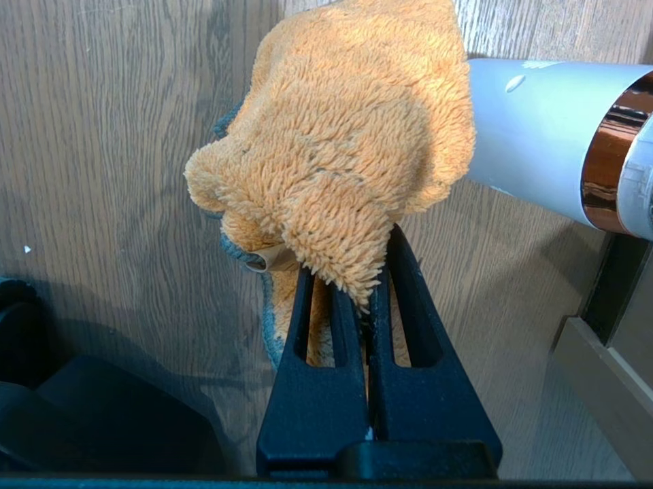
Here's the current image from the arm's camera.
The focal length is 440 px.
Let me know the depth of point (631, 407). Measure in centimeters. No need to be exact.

38 cm or so.

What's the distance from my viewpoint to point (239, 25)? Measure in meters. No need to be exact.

Roughly 0.35 m.

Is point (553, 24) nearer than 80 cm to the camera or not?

yes

